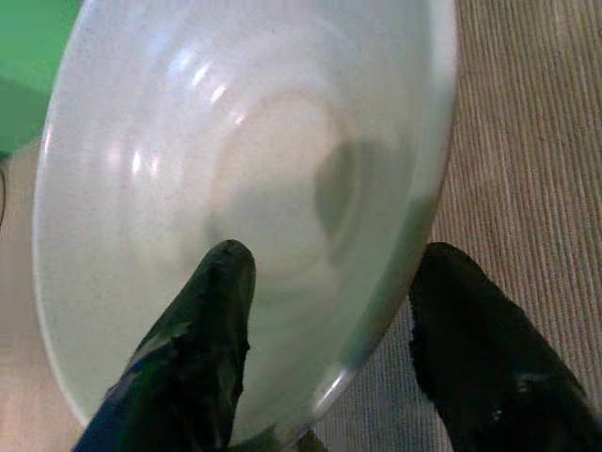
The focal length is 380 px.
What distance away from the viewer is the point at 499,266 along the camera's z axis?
0.364 feet

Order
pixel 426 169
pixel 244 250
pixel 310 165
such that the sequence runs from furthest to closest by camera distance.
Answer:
pixel 310 165, pixel 244 250, pixel 426 169

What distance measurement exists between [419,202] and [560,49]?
8.1 centimetres

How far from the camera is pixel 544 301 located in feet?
0.339

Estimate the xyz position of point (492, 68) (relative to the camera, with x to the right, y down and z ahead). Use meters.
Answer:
(0.059, -0.048, 0.118)

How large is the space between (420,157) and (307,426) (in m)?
0.051

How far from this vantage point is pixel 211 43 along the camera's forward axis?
0.154m

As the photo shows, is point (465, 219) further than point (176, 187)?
No

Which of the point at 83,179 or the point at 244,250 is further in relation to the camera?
the point at 83,179

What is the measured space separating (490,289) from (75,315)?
0.475 feet

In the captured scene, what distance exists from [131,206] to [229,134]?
0.179ft

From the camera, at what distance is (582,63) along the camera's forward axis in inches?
4.11

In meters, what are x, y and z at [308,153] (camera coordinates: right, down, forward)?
(0.003, -0.024, 0.136)

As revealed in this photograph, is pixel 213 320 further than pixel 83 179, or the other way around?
pixel 83 179

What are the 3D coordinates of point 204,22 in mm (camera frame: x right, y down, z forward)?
(-38, -79, 151)

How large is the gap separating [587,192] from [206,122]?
137mm

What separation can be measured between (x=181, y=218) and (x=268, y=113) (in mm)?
60

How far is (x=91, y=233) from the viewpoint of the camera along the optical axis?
0.164m

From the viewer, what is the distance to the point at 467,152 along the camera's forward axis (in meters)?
0.120

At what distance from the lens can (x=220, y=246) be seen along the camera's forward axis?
0.097 meters

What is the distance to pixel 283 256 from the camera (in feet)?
0.448

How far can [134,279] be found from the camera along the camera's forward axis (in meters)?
0.160

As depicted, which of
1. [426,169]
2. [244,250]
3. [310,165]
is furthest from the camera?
[310,165]
